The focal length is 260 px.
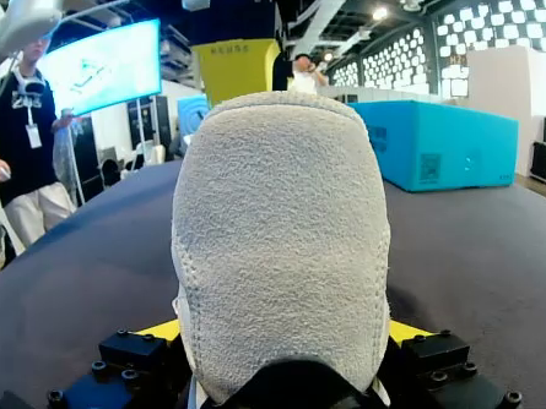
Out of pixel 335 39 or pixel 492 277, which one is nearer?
pixel 492 277

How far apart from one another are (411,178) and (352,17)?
7.111 meters

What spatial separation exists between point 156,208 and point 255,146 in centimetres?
37.5

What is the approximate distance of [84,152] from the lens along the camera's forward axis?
2.240 meters

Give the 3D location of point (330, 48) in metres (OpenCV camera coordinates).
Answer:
(1.651, -4.745, 6.619)

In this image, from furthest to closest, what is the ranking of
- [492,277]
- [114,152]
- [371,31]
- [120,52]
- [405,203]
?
[371,31]
[114,152]
[120,52]
[405,203]
[492,277]

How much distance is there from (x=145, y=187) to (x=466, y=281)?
60.2 centimetres

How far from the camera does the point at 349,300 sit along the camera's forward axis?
5.9cm

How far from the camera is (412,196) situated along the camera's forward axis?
0.340 metres

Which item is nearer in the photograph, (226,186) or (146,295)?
(226,186)

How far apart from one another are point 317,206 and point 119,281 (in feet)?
0.715

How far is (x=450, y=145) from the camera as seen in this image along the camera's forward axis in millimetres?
329

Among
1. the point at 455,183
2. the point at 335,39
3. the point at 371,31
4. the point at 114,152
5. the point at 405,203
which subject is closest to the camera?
the point at 405,203

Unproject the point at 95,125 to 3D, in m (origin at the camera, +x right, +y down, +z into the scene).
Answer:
(-2.216, -1.027, 2.560)

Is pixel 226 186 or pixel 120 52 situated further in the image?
pixel 120 52

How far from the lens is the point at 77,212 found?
1.428 feet

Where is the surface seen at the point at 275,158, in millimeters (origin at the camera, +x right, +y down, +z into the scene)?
(1, -11, 63)

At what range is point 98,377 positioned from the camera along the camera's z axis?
0.052 m

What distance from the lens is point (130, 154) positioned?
11.584 ft

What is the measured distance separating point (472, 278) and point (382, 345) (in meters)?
0.156

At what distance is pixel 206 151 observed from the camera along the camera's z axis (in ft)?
0.217

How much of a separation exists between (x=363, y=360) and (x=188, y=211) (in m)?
0.064

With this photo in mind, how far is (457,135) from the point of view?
1.062 ft
